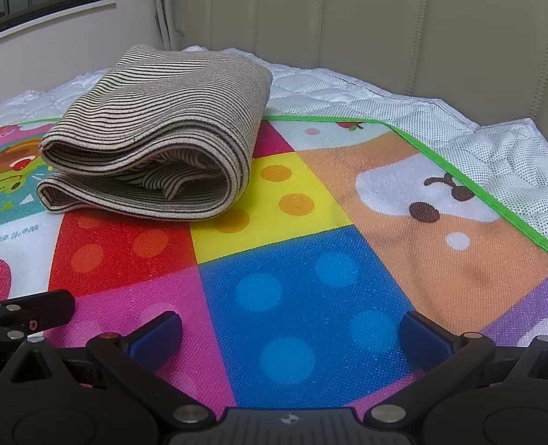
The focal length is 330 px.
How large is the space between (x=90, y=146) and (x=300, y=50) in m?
0.48

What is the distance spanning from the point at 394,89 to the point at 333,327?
411 millimetres

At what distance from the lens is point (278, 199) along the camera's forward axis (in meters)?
0.22

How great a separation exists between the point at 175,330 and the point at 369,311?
0.292 ft

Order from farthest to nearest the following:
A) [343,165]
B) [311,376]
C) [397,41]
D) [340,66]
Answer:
[340,66], [397,41], [343,165], [311,376]

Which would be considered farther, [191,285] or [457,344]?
[191,285]

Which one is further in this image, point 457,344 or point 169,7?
point 169,7

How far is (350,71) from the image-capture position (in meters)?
0.49

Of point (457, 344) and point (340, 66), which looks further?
point (340, 66)

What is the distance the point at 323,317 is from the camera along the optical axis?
15.2 centimetres

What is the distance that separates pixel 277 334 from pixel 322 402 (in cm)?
3.8

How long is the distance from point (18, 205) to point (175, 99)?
17.4 cm

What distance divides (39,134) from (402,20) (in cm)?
51.0

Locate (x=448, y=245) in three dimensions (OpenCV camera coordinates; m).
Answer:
(0.105, 0.013, 0.183)

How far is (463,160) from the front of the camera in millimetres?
265

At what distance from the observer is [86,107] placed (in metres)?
0.20

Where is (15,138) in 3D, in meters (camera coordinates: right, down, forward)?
(-0.347, -0.115, 0.345)

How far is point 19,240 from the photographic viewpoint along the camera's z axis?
0.643 feet

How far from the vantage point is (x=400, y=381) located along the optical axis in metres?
0.12

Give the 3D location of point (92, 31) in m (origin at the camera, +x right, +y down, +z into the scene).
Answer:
(-0.894, -0.935, 1.279)

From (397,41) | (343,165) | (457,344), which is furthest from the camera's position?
(397,41)

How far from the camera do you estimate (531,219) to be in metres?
0.19

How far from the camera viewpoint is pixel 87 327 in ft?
0.48
